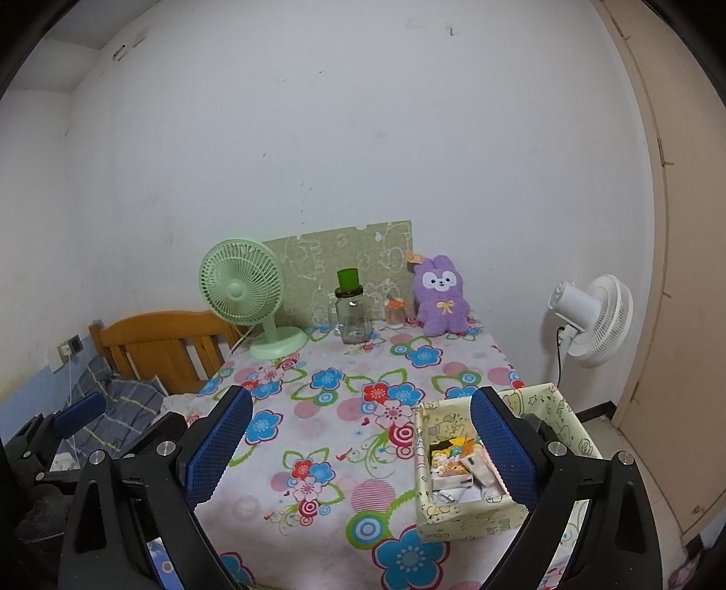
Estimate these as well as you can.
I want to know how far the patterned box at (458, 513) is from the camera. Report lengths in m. 0.180 m
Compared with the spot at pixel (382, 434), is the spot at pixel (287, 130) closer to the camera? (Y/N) N
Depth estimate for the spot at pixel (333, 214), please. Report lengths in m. 0.739 m
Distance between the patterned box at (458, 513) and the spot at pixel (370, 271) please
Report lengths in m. 0.677 m
